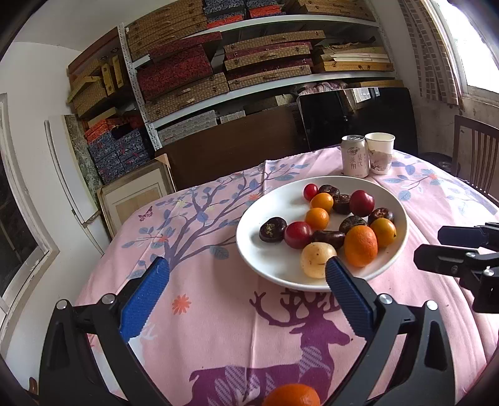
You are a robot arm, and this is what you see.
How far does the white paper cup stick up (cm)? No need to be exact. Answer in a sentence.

It's 8 centimetres tall.

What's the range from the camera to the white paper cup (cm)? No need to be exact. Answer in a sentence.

Its depth is about 32 centimetres.

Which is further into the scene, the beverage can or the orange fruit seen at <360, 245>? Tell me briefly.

The beverage can.

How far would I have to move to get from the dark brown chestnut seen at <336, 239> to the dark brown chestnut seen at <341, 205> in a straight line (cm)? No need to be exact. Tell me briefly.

approx 9 centimetres

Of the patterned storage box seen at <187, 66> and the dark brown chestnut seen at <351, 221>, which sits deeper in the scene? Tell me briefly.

Farther: the patterned storage box

